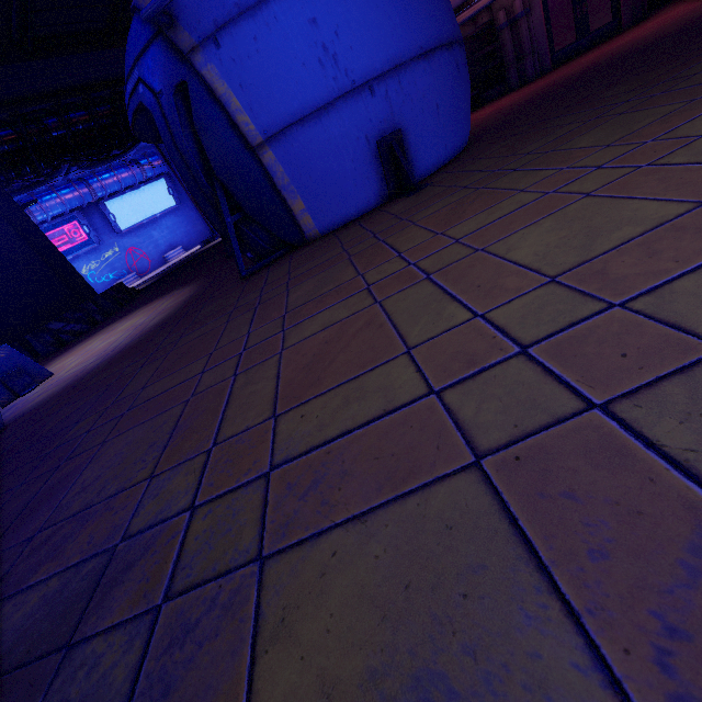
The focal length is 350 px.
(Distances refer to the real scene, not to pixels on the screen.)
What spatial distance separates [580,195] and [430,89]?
4.58 meters

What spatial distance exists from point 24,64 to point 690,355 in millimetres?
22533

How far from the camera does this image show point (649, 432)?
1053 millimetres

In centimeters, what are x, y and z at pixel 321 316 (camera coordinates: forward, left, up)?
(312, 26, 31)

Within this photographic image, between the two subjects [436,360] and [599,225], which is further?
[599,225]

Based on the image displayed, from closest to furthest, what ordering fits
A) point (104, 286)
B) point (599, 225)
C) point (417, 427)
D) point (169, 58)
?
point (417, 427), point (599, 225), point (169, 58), point (104, 286)

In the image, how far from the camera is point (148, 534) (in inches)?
68.5

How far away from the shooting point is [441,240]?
331 centimetres

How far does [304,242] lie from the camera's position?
6766 mm

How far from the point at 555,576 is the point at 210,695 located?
1.03m

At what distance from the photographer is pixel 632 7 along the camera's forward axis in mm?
13016

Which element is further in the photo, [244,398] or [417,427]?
[244,398]

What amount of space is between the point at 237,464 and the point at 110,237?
40.9 meters

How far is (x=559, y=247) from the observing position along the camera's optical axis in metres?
2.20

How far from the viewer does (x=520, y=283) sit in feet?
6.77

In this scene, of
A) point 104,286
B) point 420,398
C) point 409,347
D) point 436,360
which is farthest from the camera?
point 104,286

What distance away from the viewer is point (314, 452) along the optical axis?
5.50 ft

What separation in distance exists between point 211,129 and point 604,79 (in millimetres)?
7102

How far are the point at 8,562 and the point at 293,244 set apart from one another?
19.0ft

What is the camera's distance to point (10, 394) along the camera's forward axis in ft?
24.0

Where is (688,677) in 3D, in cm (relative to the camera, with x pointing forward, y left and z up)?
(66, -64, -62)

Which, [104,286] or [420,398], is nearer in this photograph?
[420,398]

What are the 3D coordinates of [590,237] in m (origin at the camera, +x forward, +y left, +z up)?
(2.13, -1.45, 0.69)
